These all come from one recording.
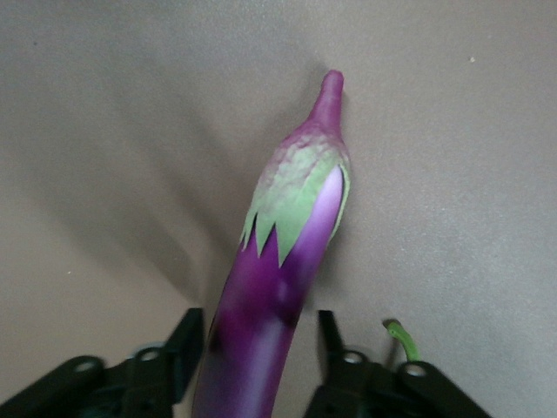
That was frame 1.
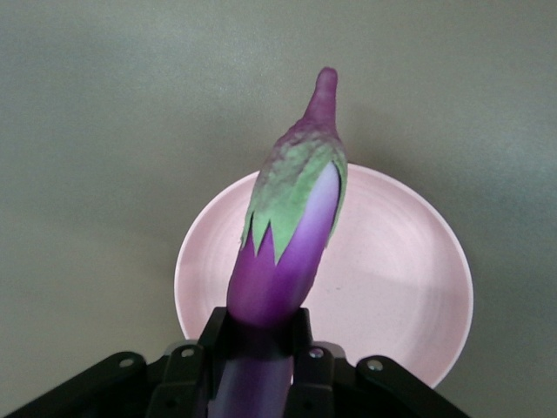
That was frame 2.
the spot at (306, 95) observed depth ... 21.5 centimeters
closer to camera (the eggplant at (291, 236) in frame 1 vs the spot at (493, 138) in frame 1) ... the eggplant at (291, 236) in frame 1
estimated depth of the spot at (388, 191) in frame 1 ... 15.2 centimeters
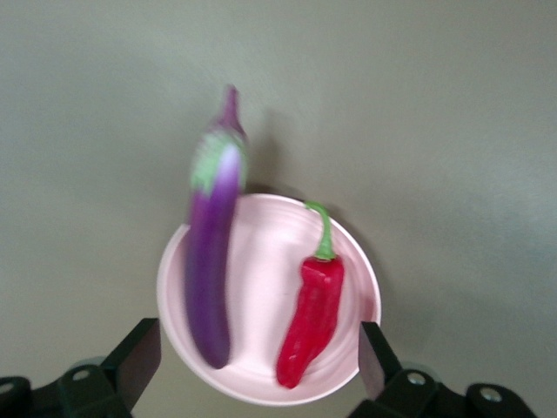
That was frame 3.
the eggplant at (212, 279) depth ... 26.8 centimeters
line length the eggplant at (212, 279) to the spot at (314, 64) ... 19.3 centimeters
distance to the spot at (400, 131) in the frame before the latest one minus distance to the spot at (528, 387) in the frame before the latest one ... -3.3 centimeters
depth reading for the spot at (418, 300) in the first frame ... 16.2 centimeters
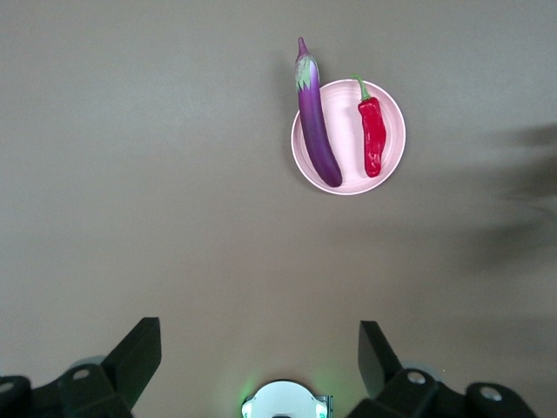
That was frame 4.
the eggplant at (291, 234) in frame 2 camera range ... 12.6 centimeters
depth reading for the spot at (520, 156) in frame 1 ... 14.3 centimeters
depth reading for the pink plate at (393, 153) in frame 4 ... 59.5 centimeters
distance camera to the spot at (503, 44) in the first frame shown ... 13.4 centimeters
